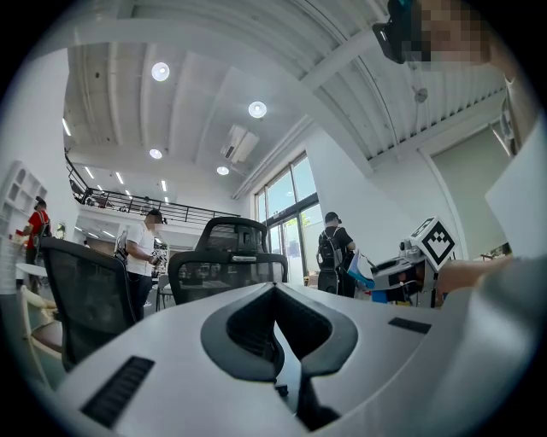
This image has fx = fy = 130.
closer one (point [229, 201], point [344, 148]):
point [344, 148]
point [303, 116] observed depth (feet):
11.1
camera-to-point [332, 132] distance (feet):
4.4
